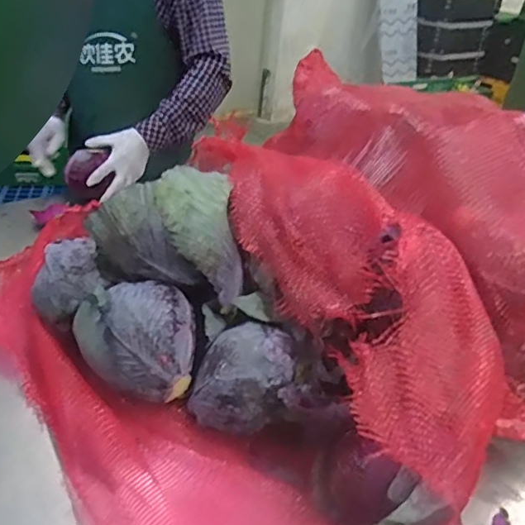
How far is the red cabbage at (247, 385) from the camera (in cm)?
68.6
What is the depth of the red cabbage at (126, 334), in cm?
72.3
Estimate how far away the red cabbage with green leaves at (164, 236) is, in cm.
74.1
